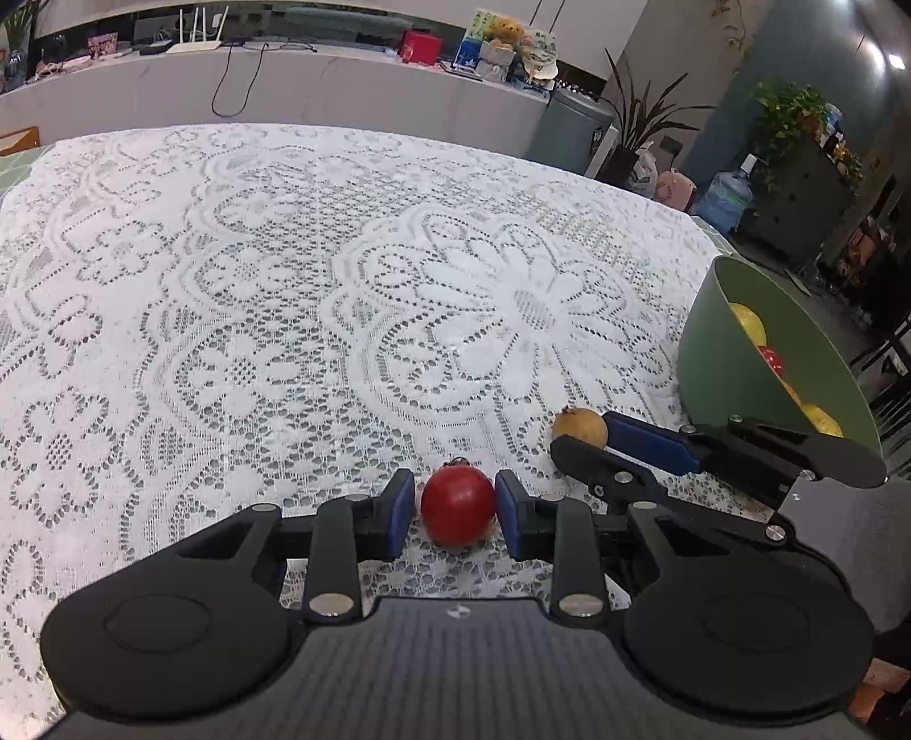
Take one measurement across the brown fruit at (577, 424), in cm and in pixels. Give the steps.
Physical span: about 2.6 cm
Opposite edges: (554, 420), (607, 431)
Span in the image = sqrt((607 - 554)^2 + (431 - 420)^2) = 54 px
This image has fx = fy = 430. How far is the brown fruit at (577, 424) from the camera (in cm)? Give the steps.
Distance = focal length * physical span / span in the image = 430 * 2.6 / 54 = 20.7 cm
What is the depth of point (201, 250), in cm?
21.6
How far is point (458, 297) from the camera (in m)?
0.26
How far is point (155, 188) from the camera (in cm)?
24.1
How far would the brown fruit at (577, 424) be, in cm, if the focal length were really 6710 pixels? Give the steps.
Distance = focal length * physical span / span in the image = 6710 * 2.6 / 54 = 323.1 cm
